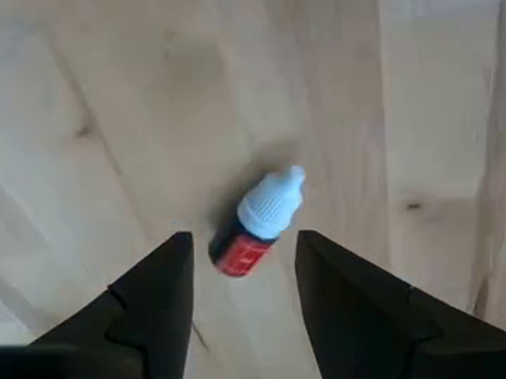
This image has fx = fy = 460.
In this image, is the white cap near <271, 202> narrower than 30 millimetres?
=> Yes.
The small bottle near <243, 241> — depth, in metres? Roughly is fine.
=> ~0.16 metres.
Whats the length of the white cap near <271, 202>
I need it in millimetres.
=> ~26 millimetres.
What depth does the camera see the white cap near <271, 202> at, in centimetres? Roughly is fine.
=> ~15 centimetres.
